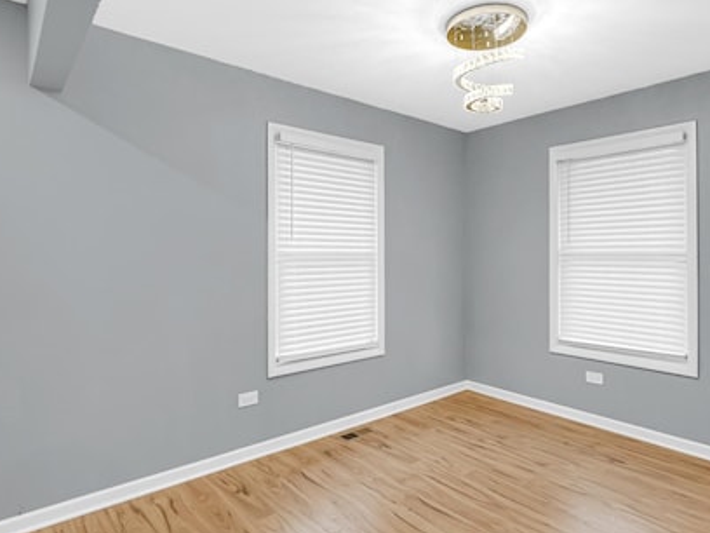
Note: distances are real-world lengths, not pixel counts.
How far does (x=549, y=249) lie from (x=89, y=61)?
137 inches

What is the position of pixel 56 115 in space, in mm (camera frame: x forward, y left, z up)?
(2512, 1528, 785)

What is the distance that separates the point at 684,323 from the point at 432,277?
6.61ft

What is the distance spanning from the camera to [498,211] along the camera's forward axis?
168 inches

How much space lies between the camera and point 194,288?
2.98m

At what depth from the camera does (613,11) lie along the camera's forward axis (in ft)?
7.21

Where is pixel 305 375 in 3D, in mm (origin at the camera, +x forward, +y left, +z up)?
(3487, 344, -786)

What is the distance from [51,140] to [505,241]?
3.43 m

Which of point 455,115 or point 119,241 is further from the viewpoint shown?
point 455,115

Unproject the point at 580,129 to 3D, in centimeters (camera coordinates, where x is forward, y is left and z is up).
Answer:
(361, -184, 112)

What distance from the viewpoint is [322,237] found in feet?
11.8

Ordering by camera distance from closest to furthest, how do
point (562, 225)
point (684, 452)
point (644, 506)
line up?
point (644, 506), point (684, 452), point (562, 225)

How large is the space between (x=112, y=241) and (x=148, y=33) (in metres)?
1.19

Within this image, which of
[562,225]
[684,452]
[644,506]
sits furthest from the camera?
[562,225]

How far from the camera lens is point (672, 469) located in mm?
2852

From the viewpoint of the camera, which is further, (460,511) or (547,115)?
(547,115)

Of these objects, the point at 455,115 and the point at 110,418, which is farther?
the point at 455,115

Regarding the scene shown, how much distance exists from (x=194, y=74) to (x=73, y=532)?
258 cm

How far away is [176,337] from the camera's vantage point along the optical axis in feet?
9.58

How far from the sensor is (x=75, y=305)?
8.52 ft

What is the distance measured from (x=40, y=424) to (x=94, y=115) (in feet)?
5.31

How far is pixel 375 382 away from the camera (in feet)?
12.8

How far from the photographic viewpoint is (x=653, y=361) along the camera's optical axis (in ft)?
10.6
